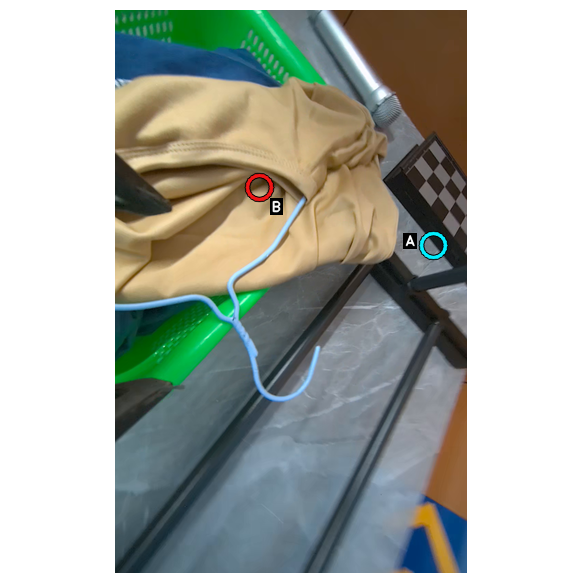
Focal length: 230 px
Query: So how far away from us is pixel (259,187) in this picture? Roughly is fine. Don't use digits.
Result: Twenty centimetres
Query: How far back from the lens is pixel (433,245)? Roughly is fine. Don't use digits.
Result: Forty-six centimetres
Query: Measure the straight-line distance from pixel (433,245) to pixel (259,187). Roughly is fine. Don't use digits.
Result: Thirty-nine centimetres
